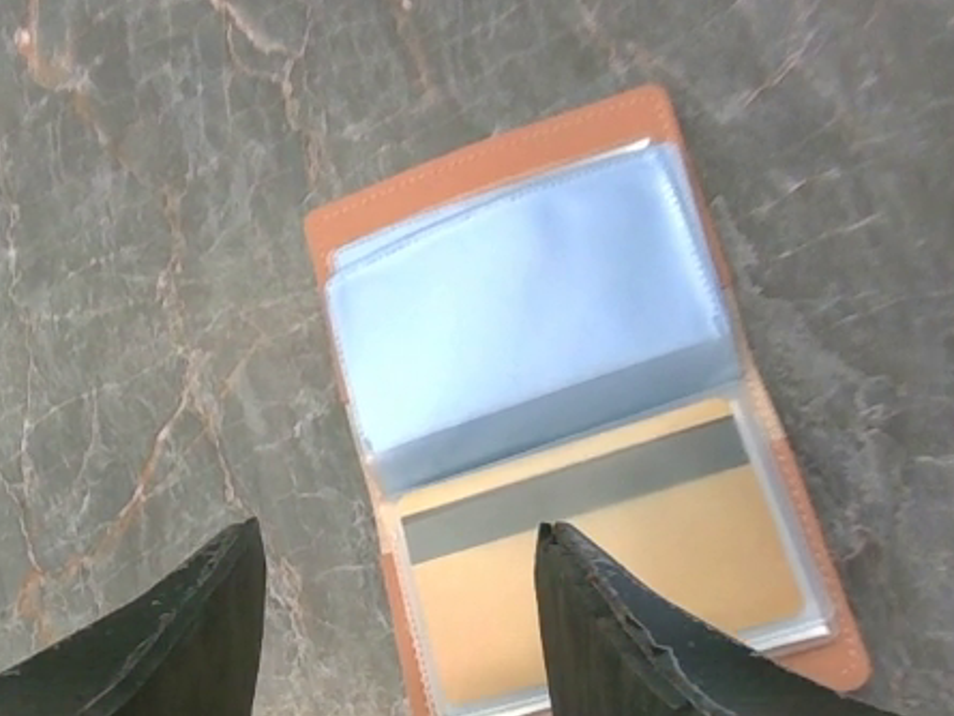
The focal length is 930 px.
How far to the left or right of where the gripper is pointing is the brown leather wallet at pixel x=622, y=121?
5.8 cm right
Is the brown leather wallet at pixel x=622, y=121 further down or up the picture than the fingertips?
up
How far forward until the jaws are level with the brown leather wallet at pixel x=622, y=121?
13.5 cm
